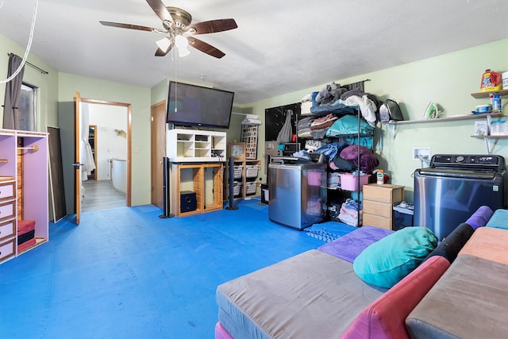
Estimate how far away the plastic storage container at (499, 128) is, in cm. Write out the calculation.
Edges: (490, 127), (507, 127)
Real size ≈ 19.2 cm
Size in pixels = 507 - 490 = 17 px
Focal length ≈ 230 px
Distance from the camera = focal length × real size / size in pixels = 230 × 19.2 / 17 = 259.8 cm
